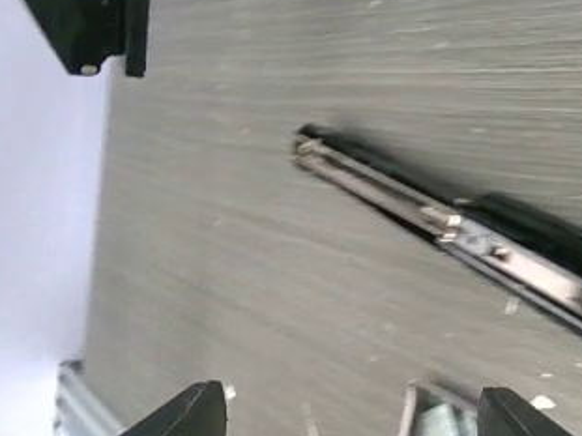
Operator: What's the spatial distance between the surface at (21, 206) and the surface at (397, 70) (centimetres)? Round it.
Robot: 53
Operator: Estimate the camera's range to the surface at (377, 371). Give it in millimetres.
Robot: 397
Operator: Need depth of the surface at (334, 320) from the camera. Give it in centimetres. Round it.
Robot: 43
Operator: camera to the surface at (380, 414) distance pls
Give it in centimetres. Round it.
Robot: 39
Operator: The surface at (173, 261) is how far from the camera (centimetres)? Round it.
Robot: 63
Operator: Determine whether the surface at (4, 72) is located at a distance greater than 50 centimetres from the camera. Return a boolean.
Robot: true
